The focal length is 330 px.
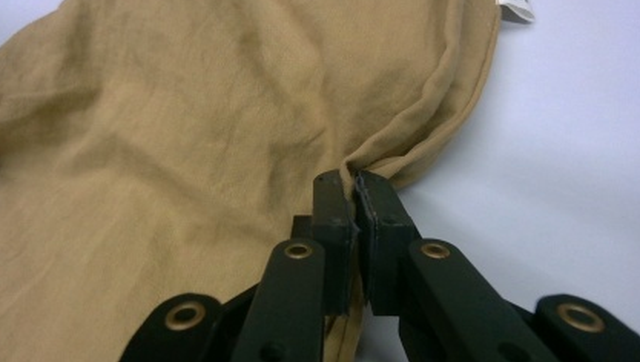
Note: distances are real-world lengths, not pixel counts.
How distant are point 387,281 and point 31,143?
0.176m

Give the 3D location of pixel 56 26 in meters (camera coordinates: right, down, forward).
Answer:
(-0.137, -0.080, 0.171)

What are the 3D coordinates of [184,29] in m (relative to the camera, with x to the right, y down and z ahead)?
(-0.066, -0.074, 0.161)

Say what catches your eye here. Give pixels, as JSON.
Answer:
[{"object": "white label", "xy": [514, 8]}]

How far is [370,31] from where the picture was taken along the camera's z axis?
0.429 feet

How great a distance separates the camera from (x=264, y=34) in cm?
15.2

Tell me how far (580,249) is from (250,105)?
0.441 ft

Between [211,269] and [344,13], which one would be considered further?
[344,13]

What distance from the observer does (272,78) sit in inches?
5.58

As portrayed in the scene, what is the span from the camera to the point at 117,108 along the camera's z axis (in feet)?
0.505

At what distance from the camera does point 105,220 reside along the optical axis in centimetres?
12.7

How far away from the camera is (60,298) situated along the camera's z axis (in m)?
0.109

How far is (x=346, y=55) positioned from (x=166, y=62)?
0.297 ft

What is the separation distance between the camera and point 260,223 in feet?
0.384

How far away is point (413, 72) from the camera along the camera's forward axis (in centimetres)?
11.5

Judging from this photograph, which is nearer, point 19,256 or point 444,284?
point 444,284

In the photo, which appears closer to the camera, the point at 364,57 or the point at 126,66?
the point at 364,57

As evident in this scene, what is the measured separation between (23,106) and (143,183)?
0.083 metres
